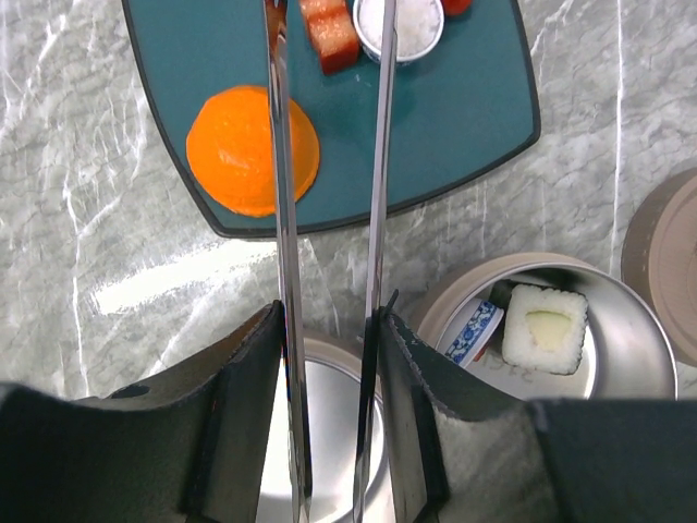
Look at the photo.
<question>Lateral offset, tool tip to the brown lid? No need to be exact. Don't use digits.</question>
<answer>Right: seventeen centimetres.</answer>
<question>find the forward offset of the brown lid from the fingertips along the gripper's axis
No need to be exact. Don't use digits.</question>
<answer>Seven centimetres.</answer>
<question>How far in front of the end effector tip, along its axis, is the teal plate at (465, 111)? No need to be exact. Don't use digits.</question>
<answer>Twelve centimetres.</answer>
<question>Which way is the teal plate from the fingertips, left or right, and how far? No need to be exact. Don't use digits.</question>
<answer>Right: six centimetres.</answer>
